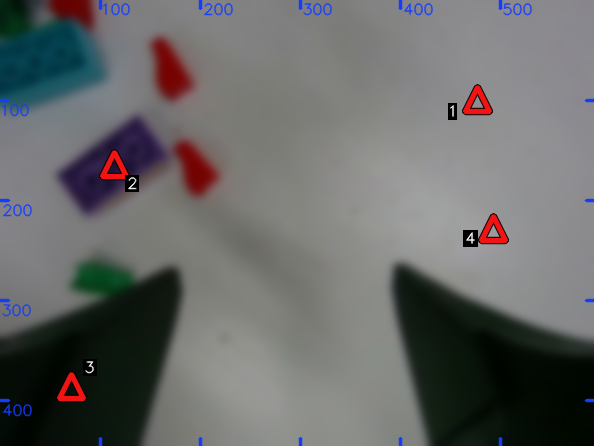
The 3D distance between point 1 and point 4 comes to 88mm.
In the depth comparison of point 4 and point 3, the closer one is point 3.
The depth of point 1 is 245mm.
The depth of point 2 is 227mm.
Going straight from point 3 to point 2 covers 179mm.
